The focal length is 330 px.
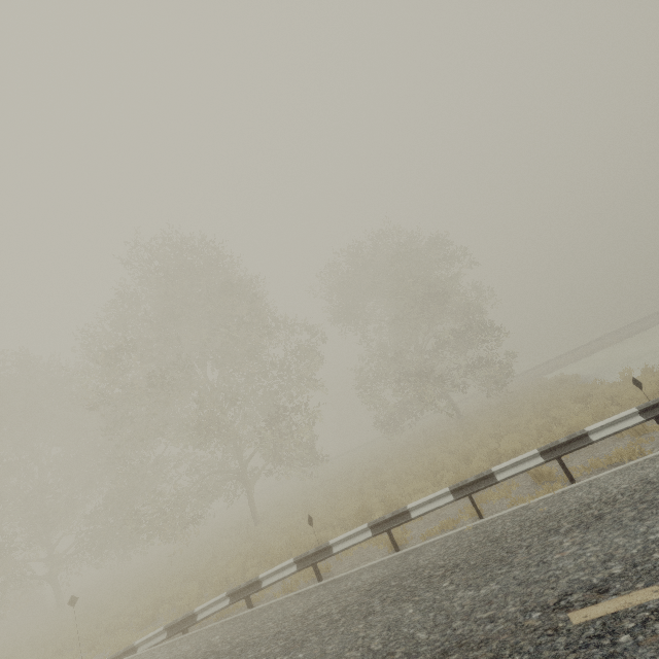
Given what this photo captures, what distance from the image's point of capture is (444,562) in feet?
18.6

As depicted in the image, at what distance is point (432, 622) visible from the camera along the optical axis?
14.0 feet

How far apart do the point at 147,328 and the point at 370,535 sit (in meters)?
20.2

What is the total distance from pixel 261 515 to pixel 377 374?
12.6 meters

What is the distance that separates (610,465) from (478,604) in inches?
194

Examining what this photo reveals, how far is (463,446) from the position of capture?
1438 cm

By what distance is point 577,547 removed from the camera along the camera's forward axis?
4426 millimetres

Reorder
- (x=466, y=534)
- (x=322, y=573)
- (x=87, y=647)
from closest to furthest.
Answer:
(x=466, y=534)
(x=322, y=573)
(x=87, y=647)

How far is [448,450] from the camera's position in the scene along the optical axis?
15.3 meters

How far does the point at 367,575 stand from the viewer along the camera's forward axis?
665cm

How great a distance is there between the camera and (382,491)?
46.0 feet

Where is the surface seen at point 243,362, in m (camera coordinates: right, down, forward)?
(-5.32, 2.07, 20.39)

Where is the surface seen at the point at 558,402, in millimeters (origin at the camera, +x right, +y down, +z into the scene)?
(10365, 3284, 14906)

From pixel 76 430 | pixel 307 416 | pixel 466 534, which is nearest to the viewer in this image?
pixel 466 534

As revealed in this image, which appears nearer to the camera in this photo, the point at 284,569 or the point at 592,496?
the point at 592,496

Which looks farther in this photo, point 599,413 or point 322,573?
point 599,413

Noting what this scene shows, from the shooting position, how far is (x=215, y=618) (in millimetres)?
8430

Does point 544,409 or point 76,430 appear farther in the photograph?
point 76,430

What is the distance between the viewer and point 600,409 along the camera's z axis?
10.1 meters

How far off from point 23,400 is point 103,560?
37.0ft

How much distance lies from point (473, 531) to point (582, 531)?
215cm

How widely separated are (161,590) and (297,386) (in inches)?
454

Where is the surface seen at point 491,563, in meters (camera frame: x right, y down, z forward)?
(2.45, 3.53, 4.97)
